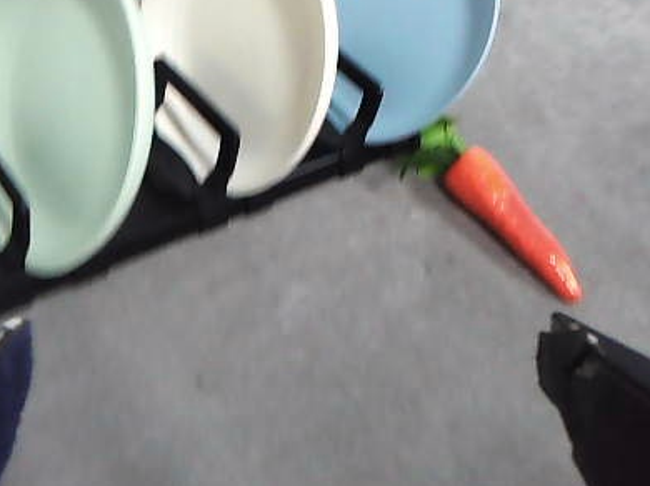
Operator: is the gripper right of the green plate @ (54,95)
(Y/N)
Robot: Y
Operator: Looking down from my wrist, is the cream-white plate @ (242,39) off to my left? (Y/N)
Robot: Y
Operator: how far ahead along the gripper direction is the green plate @ (54,95)
Round it.
Robot: 36 centimetres
Operator: What's the depth to the cream-white plate @ (242,39)? Round it.
Robot: 54 centimetres
